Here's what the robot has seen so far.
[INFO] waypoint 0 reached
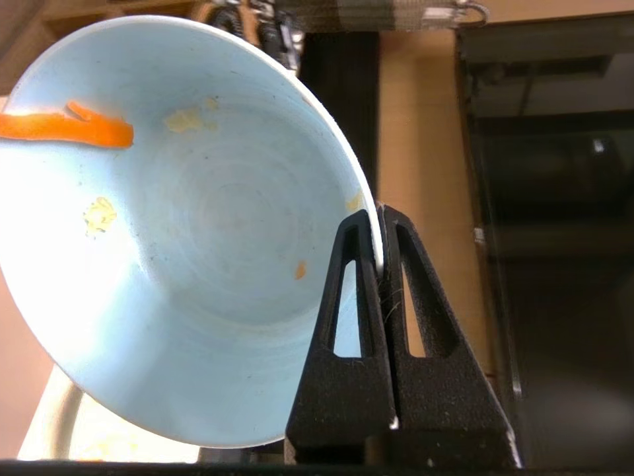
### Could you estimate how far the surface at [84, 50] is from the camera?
12.3 centimeters

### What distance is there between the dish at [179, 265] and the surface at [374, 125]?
70.7 centimeters

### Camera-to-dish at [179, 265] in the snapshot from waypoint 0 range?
17.6 centimeters

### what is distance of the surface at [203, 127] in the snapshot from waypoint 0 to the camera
15.5 centimeters

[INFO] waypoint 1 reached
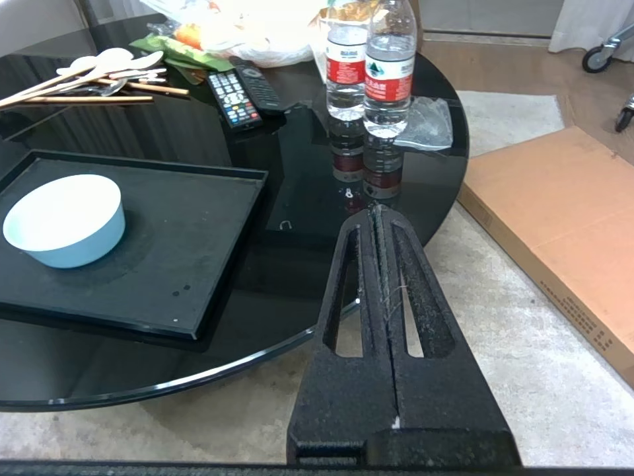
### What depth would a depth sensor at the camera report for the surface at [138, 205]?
53.8 centimeters

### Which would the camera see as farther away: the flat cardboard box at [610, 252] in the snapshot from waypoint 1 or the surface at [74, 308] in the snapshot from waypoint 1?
The flat cardboard box at [610, 252] in the snapshot from waypoint 1

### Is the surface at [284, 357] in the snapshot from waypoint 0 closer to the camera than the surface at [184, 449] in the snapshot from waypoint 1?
Yes

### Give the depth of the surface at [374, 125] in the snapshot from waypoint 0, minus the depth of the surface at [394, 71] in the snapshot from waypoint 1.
27.6 centimeters

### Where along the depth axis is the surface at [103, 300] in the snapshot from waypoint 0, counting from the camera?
16.1 centimeters

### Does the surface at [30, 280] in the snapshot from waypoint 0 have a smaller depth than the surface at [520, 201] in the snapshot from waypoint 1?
Yes

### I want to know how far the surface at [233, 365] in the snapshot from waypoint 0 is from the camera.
16.1 centimeters

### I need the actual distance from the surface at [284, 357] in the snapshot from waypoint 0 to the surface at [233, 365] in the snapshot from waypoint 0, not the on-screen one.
2.0 centimeters

